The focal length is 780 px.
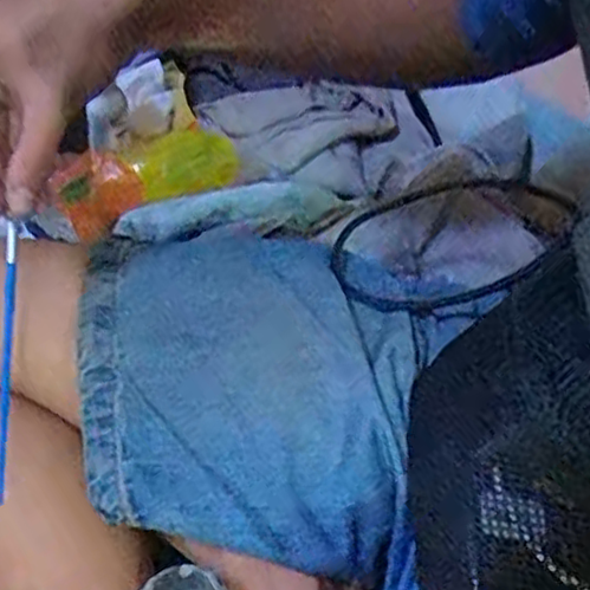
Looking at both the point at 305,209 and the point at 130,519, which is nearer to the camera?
the point at 130,519

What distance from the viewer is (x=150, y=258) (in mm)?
490

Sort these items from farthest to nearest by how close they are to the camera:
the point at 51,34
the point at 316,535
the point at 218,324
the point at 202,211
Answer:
the point at 202,211 → the point at 218,324 → the point at 316,535 → the point at 51,34

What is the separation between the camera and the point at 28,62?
380 mm

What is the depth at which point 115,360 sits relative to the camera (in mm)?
441

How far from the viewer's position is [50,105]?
39.0cm

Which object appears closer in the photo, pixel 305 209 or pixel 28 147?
pixel 28 147

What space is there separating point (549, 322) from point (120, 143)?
20.62 inches

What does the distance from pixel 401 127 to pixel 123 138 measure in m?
0.286

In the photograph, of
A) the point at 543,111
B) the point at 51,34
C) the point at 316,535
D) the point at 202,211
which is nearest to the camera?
the point at 51,34

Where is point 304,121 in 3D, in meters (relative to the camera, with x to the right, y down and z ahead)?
(0.007, -0.172, 0.810)

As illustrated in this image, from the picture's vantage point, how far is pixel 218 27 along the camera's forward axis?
1.476ft

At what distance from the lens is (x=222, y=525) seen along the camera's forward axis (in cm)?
41.5

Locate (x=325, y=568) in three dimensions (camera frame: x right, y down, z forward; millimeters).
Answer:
(17, 149, 417)

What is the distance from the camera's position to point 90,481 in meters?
0.414

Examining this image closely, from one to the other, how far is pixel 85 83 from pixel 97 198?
23.2 centimetres

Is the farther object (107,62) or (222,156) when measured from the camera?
(222,156)

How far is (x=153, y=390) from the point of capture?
1.430ft

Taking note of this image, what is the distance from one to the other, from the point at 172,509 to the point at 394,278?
0.294 m

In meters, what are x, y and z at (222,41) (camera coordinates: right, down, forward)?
(-0.042, -0.142, 0.460)

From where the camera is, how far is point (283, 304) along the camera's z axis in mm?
478

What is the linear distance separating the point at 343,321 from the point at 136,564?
18.4 centimetres

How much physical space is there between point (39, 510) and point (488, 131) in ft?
1.844
